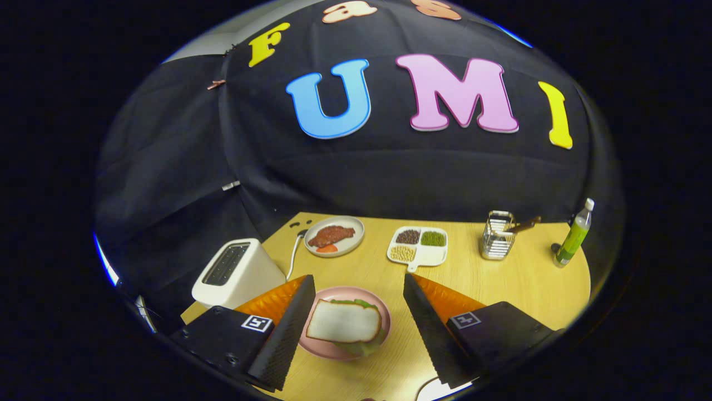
- Range to the grey plate at <356, 222>? Roughly is fine.
- It's roughly 0.59 m from the lens.
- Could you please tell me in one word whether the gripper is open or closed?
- Open
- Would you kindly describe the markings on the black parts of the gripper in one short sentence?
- They carry square black-and-white fiducial-style markers.
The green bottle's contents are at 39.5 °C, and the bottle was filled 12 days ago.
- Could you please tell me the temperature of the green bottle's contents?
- The green bottle's contents are at 39.5 °C.
- I'd like the distance from the camera to the pink plate at <384, 319>. Roughly is fine.
- Maybe 0.27 m.
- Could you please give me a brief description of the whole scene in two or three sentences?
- A gripper reaches over a light wooden table set with food items, including what looks like a sandwich on a pink plate, a divided tray and a green bottle. A white toaster-like appliance stands on the left and a metal wire basket is toward the right. Behind the table hangs a dark cloth decorated with large colourful letters.
